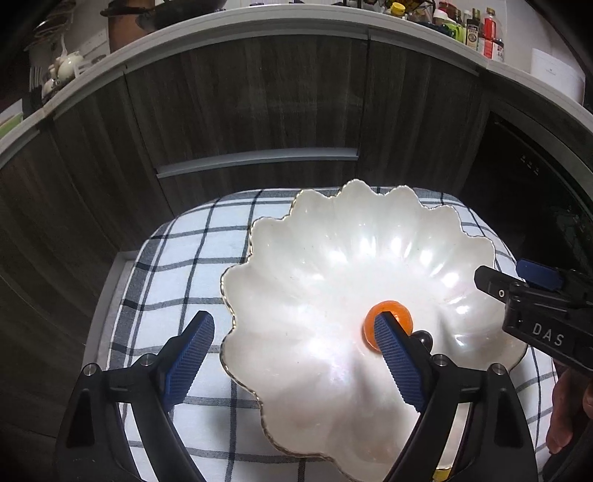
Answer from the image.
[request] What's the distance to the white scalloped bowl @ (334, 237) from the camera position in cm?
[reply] 25.1cm
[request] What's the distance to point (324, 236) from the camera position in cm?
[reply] 24.7cm
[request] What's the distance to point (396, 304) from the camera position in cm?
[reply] 17.4cm
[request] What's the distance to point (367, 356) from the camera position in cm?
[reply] 18.6cm
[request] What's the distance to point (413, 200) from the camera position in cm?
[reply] 24.0cm
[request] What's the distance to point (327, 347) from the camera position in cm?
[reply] 19.5cm
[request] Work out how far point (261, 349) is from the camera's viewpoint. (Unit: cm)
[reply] 16.5cm
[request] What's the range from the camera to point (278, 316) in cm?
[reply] 20.1cm
